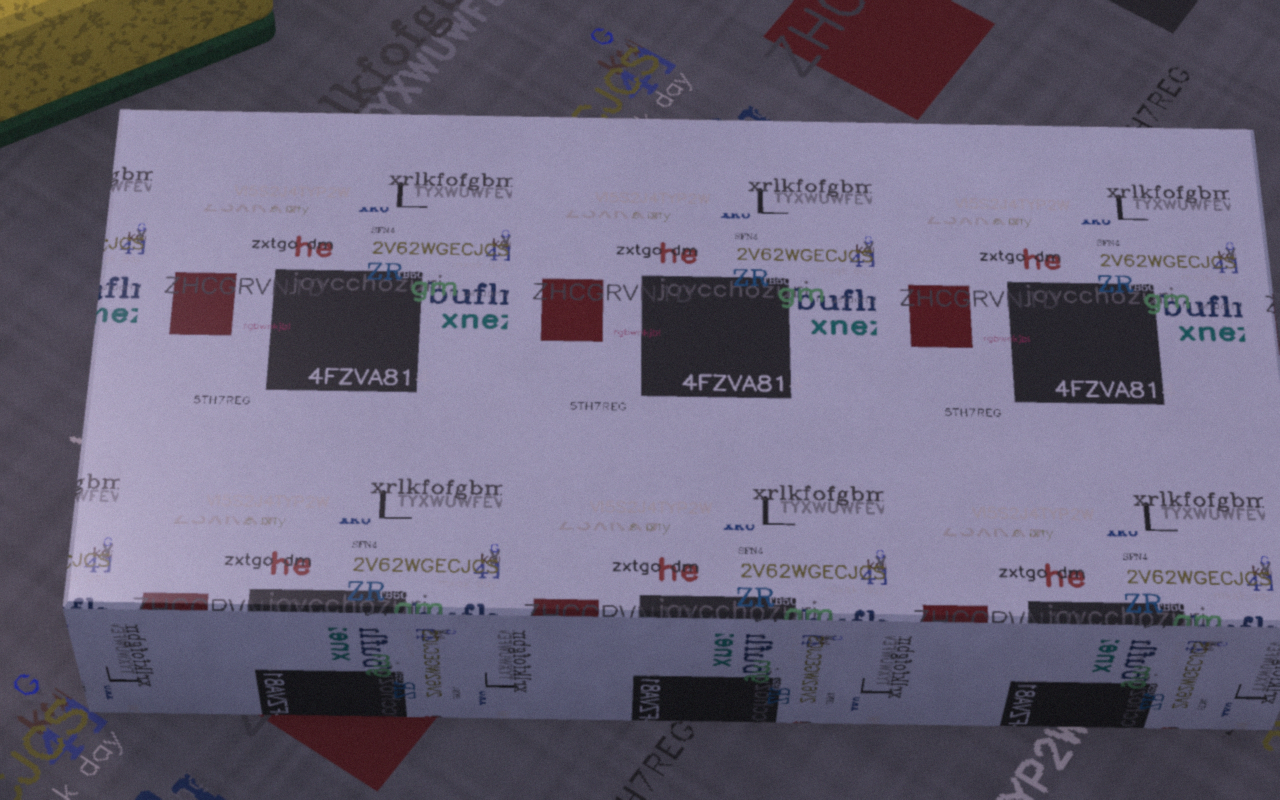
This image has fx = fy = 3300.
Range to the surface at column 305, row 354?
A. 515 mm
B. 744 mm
A.
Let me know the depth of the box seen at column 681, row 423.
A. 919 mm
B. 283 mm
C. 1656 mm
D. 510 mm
D.
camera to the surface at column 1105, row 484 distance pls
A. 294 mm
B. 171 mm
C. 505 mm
C.
